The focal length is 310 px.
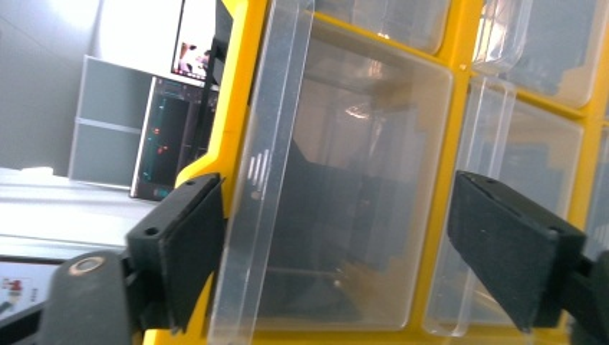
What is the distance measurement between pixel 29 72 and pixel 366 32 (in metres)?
3.418

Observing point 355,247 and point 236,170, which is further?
point 355,247

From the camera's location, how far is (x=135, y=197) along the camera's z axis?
1437 millimetres

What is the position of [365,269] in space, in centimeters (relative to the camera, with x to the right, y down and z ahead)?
(2.6, 4.0, 12.8)

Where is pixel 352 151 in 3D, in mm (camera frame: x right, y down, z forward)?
(20, -8, 127)

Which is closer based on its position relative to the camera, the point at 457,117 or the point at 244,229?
the point at 244,229

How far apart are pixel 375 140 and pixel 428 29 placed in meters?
0.057

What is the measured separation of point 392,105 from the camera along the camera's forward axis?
130 millimetres

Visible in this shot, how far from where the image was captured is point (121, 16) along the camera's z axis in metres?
3.085

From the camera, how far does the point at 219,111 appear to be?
0.110m

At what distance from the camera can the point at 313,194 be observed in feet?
0.404

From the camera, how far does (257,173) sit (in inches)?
3.97

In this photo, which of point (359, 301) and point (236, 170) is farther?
point (359, 301)

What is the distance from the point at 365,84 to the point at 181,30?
1506mm

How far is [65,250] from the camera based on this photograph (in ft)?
3.389

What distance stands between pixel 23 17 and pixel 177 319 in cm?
354.1

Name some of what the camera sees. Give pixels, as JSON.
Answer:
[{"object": "clear plastic drawer", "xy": [338, 194]}]

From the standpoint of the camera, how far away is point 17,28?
97.13 inches
